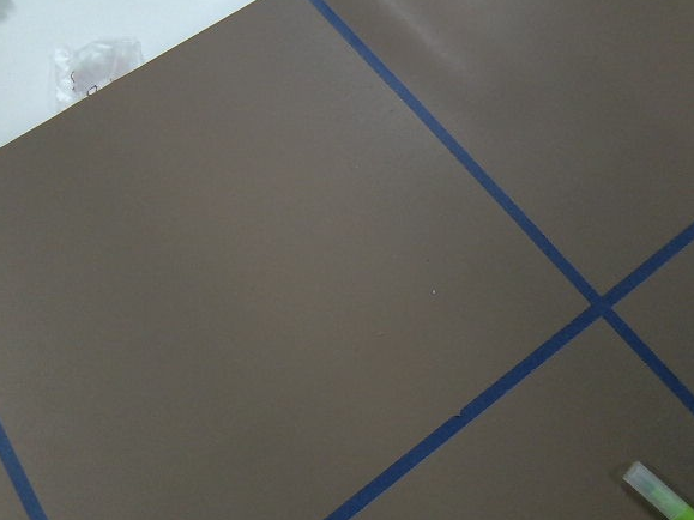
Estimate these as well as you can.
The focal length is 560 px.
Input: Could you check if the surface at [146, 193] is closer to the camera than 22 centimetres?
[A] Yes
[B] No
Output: B
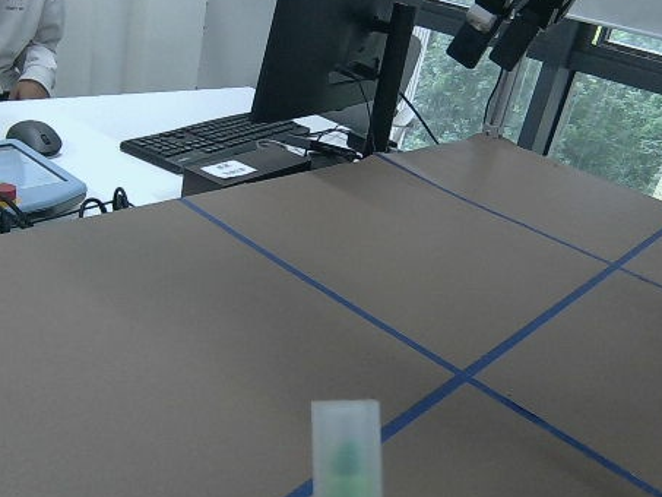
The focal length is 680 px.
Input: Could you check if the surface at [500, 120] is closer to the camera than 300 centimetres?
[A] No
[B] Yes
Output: B
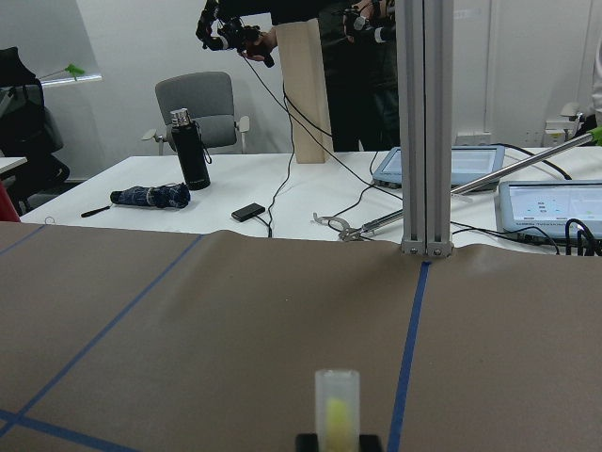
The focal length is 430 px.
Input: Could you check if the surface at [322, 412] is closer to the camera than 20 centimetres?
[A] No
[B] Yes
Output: B
